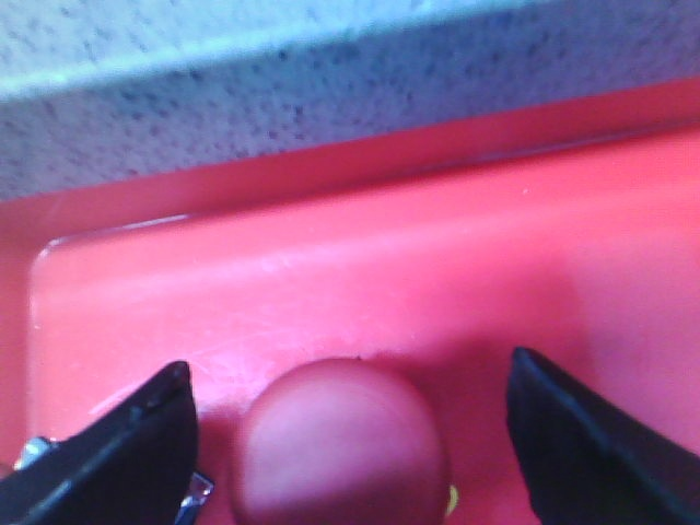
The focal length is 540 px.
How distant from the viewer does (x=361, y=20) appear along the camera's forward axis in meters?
0.091

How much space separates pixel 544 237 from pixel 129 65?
0.428 feet

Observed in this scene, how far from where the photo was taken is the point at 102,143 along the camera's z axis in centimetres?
11.3

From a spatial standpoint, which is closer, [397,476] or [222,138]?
[397,476]

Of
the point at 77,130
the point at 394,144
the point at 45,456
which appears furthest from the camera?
the point at 394,144

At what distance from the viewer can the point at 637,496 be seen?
0.068 metres

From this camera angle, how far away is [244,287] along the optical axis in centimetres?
17.7

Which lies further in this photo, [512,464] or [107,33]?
[512,464]

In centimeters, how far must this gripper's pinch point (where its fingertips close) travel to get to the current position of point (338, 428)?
2.7

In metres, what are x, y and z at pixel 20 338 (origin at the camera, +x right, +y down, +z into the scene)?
(-0.106, 0.029, 0.177)

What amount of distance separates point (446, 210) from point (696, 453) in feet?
0.326

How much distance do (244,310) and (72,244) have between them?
0.064m

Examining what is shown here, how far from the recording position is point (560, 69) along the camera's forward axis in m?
0.112

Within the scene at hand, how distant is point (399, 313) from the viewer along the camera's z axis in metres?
0.170

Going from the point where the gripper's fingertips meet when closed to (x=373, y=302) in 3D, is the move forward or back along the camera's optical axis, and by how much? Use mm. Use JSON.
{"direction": "forward", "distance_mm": 55}

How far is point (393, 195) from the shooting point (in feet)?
0.588

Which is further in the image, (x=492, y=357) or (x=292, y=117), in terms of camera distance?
(x=492, y=357)

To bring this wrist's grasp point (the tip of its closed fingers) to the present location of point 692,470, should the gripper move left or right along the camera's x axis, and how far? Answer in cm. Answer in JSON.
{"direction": "right", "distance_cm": 4.1}

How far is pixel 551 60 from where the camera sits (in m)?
0.108

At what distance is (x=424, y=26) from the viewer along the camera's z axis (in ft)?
0.303

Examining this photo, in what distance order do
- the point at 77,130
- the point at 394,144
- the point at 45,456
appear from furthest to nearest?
the point at 394,144, the point at 77,130, the point at 45,456

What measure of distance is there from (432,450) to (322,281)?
9.1cm

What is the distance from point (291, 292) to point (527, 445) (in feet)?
0.297

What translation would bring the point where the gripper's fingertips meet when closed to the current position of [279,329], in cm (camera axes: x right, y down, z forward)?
(-2.4, -0.6, 5.6)

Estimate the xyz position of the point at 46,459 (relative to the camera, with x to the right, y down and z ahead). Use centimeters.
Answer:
(-4.3, 3.0, 7.7)

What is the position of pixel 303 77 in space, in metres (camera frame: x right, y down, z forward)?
(-0.008, -0.032, 0.101)
